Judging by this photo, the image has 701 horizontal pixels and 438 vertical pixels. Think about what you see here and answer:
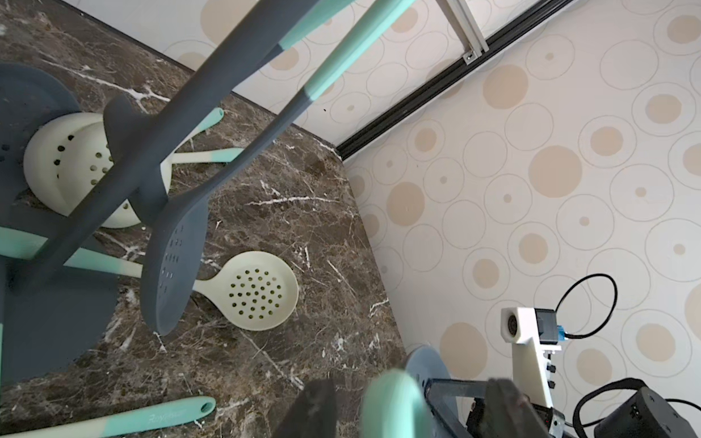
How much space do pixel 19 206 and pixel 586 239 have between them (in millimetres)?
806

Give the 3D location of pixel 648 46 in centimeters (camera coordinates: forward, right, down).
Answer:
(65.5, 59.9, -32.4)

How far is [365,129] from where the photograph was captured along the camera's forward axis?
0.99 m

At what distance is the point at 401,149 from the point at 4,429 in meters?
0.80

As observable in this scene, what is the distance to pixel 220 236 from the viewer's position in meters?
0.56

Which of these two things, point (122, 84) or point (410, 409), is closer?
point (410, 409)

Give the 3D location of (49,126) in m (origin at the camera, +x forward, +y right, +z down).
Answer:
(0.398, -0.276, -0.084)

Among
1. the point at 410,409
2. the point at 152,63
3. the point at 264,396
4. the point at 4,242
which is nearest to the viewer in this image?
the point at 410,409

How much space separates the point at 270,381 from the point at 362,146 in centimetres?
63.4

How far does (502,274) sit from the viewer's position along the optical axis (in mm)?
774

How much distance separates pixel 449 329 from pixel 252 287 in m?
0.47

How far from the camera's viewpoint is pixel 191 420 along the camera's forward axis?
1.361 feet

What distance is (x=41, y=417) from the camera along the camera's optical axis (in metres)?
0.34

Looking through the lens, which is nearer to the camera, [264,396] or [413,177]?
[264,396]

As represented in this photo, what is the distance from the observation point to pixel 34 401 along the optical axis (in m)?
0.34

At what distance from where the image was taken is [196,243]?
1.128ft

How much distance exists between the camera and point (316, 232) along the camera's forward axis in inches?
29.15

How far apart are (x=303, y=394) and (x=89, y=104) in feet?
1.71

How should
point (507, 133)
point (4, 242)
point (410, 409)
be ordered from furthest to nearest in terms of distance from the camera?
point (507, 133), point (4, 242), point (410, 409)

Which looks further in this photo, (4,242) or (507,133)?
(507,133)

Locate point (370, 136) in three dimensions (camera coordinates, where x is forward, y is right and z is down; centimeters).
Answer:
(99.1, 5.8, -20.6)

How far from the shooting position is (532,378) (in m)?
0.35

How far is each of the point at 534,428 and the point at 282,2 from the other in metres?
0.19
